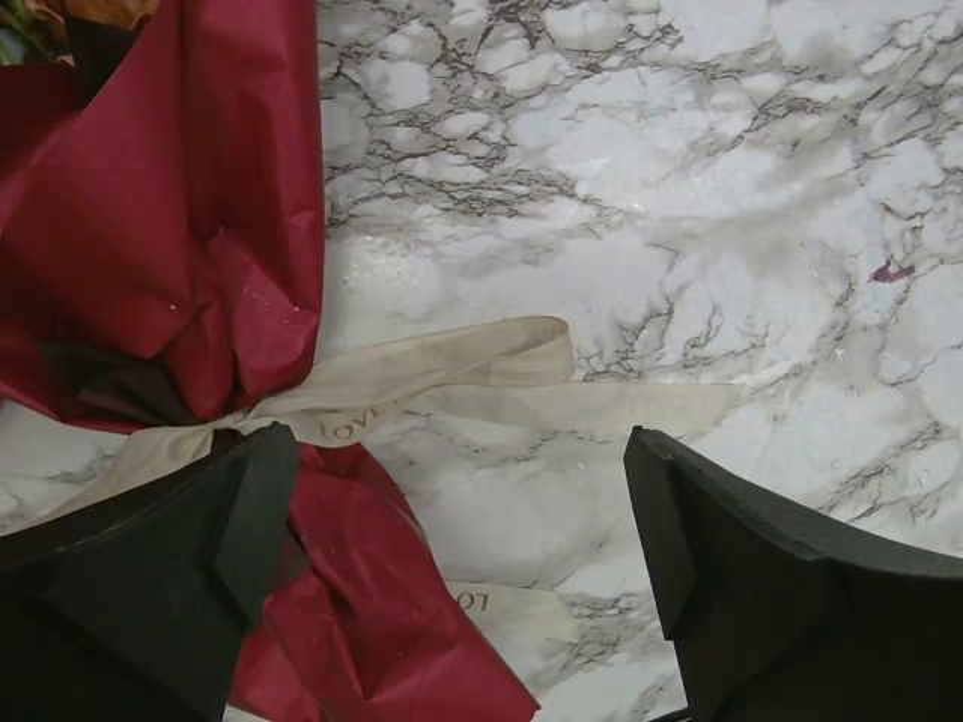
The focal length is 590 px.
With the gripper as reference, the beige ribbon at (503,372) sits to the right.
The beige ribbon at (503,372) lies ahead of the gripper tips, along the gripper axis, by 94 mm.
